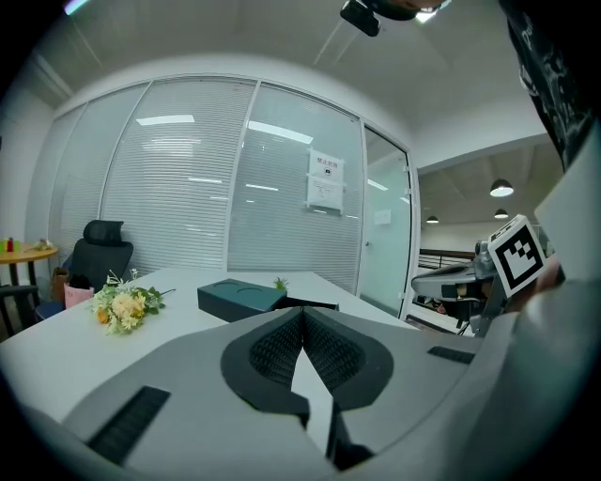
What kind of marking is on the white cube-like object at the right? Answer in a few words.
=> Black-and-white square marker pattern
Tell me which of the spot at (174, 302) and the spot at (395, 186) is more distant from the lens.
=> the spot at (395, 186)
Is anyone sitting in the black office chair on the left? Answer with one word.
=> No
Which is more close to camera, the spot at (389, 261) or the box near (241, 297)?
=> the box near (241, 297)
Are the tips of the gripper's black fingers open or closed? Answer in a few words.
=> Closed, tips together
